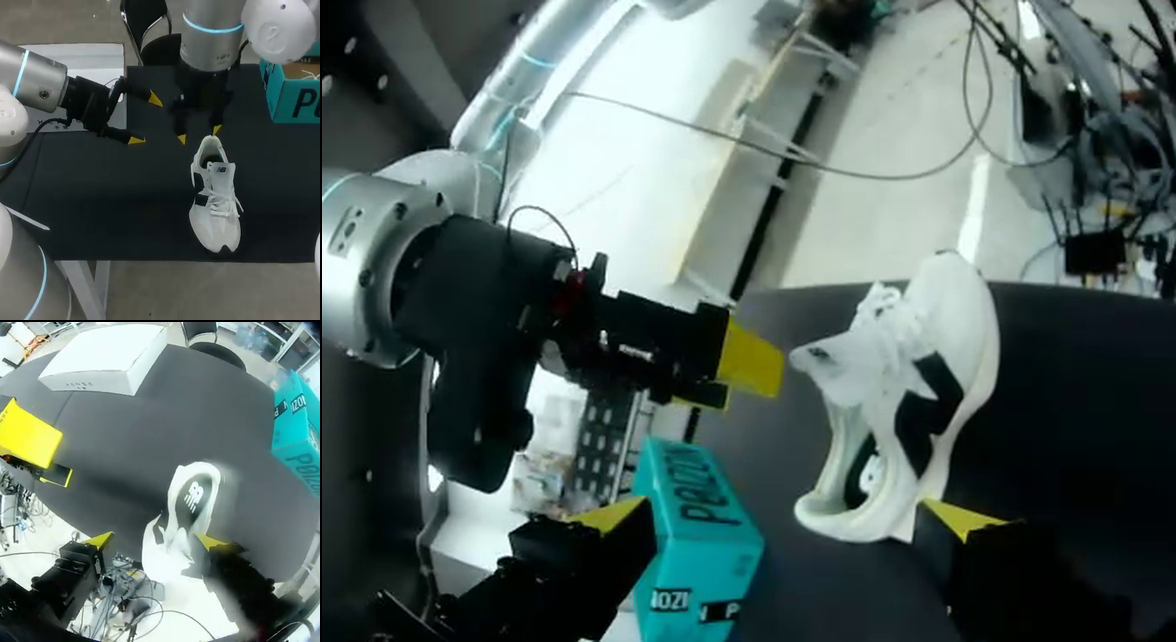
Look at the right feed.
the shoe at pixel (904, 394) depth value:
10 inches
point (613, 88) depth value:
112 inches
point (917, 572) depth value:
10 inches
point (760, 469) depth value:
23 inches
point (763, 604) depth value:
17 inches
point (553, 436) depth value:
106 inches
